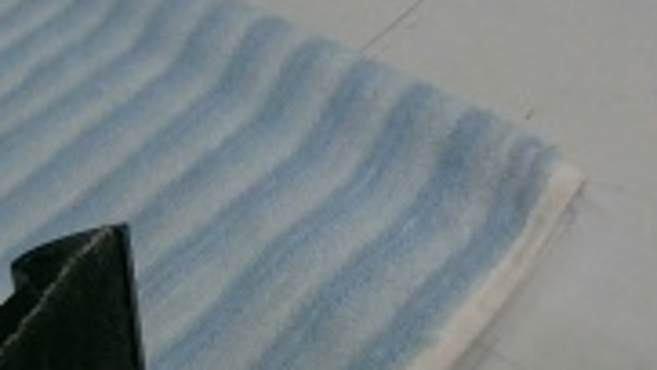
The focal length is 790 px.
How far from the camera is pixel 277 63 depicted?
255 millimetres

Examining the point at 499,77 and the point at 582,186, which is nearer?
the point at 582,186

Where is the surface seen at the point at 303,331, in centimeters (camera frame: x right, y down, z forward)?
(-0.6, 3.5, 18.5)

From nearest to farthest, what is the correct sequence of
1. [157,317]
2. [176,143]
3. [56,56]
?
1. [157,317]
2. [176,143]
3. [56,56]

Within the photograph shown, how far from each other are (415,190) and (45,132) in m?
0.12

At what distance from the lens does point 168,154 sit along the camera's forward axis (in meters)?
0.23

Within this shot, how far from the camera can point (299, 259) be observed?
0.20 meters

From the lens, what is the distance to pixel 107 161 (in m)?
0.23

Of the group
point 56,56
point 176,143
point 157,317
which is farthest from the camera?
point 56,56

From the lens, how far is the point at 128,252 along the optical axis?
106mm

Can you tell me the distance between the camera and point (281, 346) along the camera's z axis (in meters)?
0.18

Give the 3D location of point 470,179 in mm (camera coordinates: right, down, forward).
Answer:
(38, -1, 211)

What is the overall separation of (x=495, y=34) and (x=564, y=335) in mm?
113

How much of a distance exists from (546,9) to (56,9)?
0.17 meters

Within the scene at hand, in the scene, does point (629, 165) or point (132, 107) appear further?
point (132, 107)

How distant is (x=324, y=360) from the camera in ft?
0.59

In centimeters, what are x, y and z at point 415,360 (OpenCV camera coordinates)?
(2.0, 4.0, 17.6)

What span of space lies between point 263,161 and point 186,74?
51 mm

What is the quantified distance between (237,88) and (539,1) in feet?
0.34

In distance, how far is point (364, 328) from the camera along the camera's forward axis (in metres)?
0.18

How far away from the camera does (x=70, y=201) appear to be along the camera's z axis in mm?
225

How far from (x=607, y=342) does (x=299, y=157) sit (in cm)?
9.8
